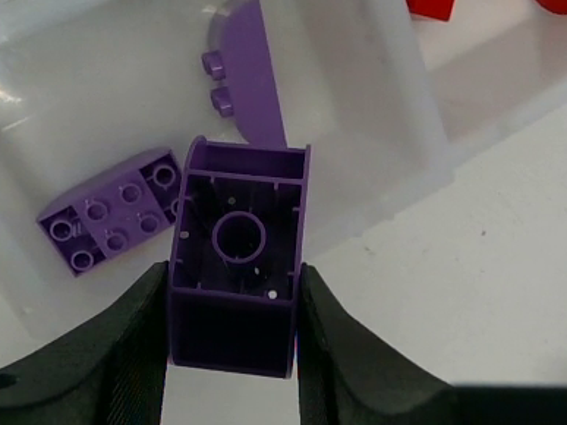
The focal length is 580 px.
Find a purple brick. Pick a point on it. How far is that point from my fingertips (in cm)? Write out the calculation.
Where the fingertips would meet: at (234, 274), depth ≈ 14.9 cm
Purple brick: at (123, 205), depth ≈ 24.3 cm
Ahead = object depth − fingertip depth = 24.3 − 14.9 = 9.4 cm
Right of the fingertips ≈ -5.1 cm
Down from the fingertips ≈ -1.8 cm
Straight-line distance = √(ahead² + right² + down²) = √(9.4² + (-5.1)² + (-1.8)²) = 10.8 cm
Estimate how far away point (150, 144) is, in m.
0.258
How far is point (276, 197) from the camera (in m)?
0.144
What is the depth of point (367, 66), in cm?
21.9
